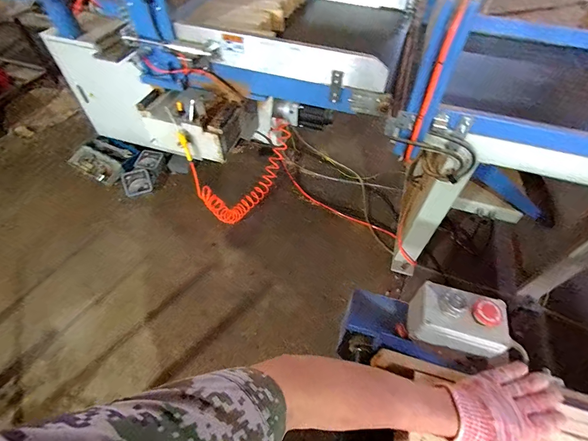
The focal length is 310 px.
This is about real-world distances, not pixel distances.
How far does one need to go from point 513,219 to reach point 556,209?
0.185 metres

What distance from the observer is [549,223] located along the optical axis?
1370 millimetres

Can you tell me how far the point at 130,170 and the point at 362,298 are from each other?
1.818 meters

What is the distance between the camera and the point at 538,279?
1.371 m

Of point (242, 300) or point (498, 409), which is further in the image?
point (242, 300)

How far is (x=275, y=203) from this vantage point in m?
1.787

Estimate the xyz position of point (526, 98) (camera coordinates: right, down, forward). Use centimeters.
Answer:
(107.2, -56.2, 140.3)

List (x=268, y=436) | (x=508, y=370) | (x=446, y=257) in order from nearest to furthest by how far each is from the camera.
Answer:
1. (x=268, y=436)
2. (x=508, y=370)
3. (x=446, y=257)

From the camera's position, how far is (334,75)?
108.7 centimetres

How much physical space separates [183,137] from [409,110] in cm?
88.7

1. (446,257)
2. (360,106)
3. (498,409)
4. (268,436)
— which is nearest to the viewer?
(268,436)

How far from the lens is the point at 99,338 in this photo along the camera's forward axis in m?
1.423

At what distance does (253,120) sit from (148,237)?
88.2cm

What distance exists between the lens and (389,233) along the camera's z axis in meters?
1.789

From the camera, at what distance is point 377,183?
205.1cm

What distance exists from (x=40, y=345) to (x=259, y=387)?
5.164 feet

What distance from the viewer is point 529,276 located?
1.404 meters

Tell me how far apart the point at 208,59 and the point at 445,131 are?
886 mm

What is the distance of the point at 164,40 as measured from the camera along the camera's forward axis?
1.183m

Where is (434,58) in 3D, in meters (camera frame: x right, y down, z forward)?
(0.356, -0.408, 0.777)

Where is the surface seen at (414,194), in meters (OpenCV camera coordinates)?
(0.608, -0.132, 1.552)

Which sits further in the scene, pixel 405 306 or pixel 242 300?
pixel 242 300

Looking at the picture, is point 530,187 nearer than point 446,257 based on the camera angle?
Yes
